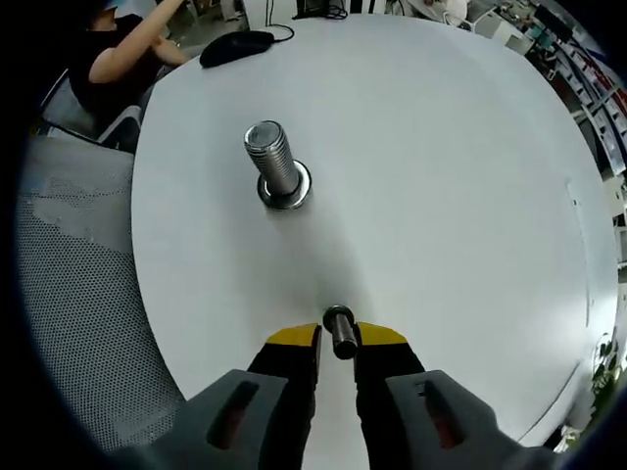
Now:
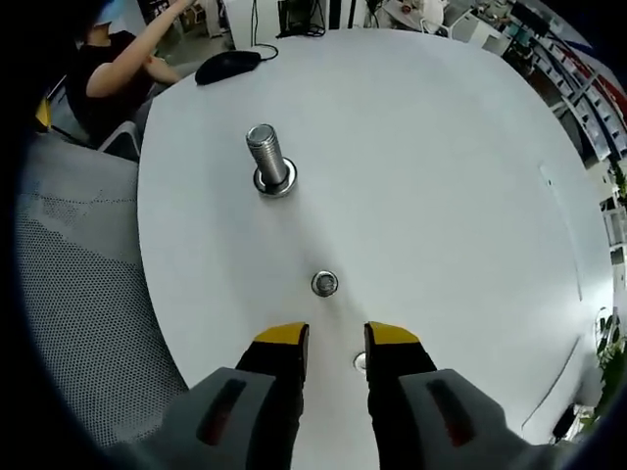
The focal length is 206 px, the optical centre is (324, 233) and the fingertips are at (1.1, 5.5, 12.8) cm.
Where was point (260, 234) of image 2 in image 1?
[265, 246]
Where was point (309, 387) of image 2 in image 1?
[320, 389]
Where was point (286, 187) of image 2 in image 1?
[297, 200]
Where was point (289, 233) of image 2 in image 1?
[300, 245]
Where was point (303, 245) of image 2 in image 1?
[317, 254]
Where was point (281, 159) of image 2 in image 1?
[292, 163]
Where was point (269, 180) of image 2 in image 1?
[277, 191]
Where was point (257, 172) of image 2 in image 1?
[261, 180]
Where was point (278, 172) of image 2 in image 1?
[288, 182]
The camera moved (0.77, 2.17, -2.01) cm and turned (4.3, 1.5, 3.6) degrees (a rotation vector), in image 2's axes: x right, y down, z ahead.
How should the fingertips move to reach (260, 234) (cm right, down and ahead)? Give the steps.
In image 1: (265, 246)
Lens distortion: small
Without the rotation = (265, 246) rotated by (-4.3, -1.5, -3.6) degrees = (260, 266)
Shift in y = 266 − 234 = 32 px
Pixels from centre = 266 − 233 = 33 px
Depth = (focal length × move down − pixels from centre × move ahead) / shift = (206 × 2.17 − 33 × (-2.01)) / 32 = (447.02 − (-66.33)) / 32 = 513.35 / 32 = 16.0 cm
Right of the camera = (x − centre x) × depth / focal length = (260 − 324) × 16.0 / 206 = -5.0 cm
Down from the camera = (y − centre y) × depth / focal length = (234 − 233) × 16.0 / 206 = 0.1 cm
From the fingertips = (right, down, depth) − fingertips = (-5.0, 0.1, 16.0) − (1.1, 5.5, 12.8) = (-6.1, -5.4, 3.2) cm
Would the fingertips close on that exact spot? no
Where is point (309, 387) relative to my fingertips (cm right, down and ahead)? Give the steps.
In image 1: (320, 389)
Lens distortion: too large to triangulate
Depth by eye ≈ 13.5 cm
Right of the camera ≈ -1.2 cm
Down from the camera ≈ 12.8 cm
From the fingertips = (right, down, depth) − fingertips = (-1.2, 12.8, 13.5) − (1.1, 5.5, 12.8) = (-2.3, 7.3, 0.7) cm
Would the fingertips close on that exact spot? no
